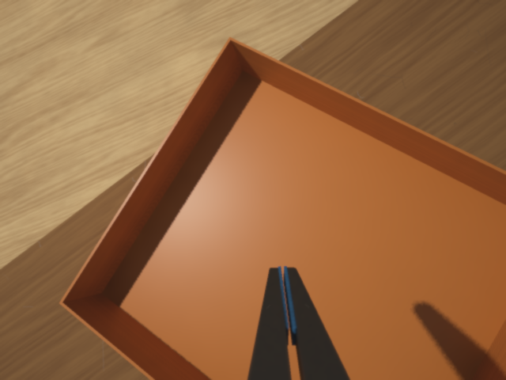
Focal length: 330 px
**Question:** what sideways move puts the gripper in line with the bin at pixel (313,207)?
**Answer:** Right: 0.042 m.

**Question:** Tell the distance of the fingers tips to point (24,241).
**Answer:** 0.327 m.

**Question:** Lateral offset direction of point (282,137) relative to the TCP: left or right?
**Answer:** Right.

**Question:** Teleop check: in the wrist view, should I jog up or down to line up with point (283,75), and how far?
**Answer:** Up: 0.057 m.

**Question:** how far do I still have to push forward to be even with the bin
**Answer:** 0.159 m.

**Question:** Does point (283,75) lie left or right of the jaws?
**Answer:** Right.

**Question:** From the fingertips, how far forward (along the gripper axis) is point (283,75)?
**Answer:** 0.193 m.

